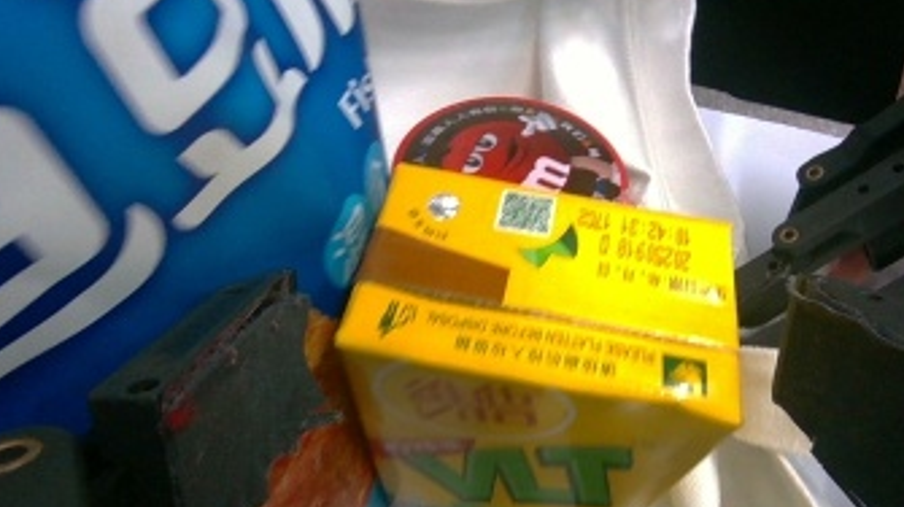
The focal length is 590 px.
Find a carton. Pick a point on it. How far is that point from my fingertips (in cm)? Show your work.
Where the fingertips would meet: at (535, 322), depth ~ 11.4 cm
Carton: at (538, 343), depth ~ 9.1 cm
Forward = object depth - fingertip depth = 9.1 - 11.4 = -2.3 cm
Right of the fingertips ~ -0.1 cm
Down from the fingertips ~ 0.2 cm
Distance = sqrt(forward**2 + right**2 + down**2) = sqrt((-2.3)**2 + (-0.1)**2 + 0.2**2) = 2.3 cm
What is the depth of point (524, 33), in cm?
20.9
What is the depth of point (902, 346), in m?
0.07
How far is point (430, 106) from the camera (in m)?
0.21
